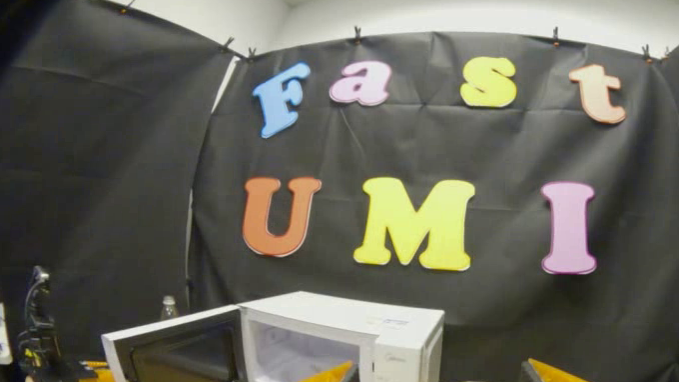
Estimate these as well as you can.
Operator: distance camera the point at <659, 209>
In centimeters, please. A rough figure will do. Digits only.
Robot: 60
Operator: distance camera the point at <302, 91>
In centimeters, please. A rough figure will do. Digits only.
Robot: 125
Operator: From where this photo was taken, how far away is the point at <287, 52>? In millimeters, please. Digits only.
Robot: 1354
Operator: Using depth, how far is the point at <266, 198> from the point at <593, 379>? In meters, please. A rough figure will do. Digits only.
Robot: 1.29
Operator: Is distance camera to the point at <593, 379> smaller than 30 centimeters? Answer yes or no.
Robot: No.
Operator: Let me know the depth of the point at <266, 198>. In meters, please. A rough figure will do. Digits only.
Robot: 1.14
